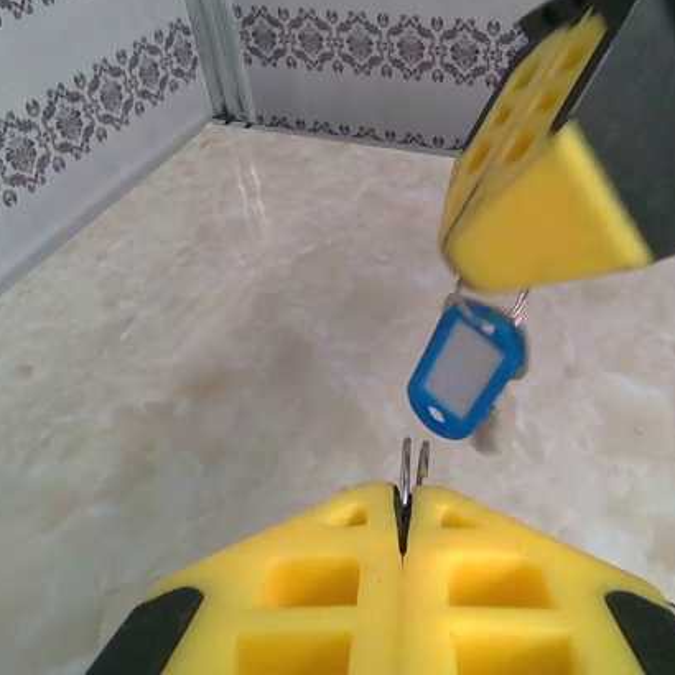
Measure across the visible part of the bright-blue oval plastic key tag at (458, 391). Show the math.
Real size ≈ 3.3 cm
Endpoints: (438, 435), (497, 310)
Apparent size = √((497 − 438)² + (435 − 310)²) = 138 px
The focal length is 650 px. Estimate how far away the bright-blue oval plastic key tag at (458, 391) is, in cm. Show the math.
Depth = focal length × real size ÷ apparent size = 650 × 3.3 ÷ 138 = 15.5 cm
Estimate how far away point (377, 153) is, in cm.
66.3
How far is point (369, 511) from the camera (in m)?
0.08
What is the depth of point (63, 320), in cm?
49.5
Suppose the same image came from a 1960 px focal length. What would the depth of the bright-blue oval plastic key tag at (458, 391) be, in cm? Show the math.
Depth = focal length × real size ÷ apparent size = 1960 × 3.3 ÷ 138 = 46.9 cm
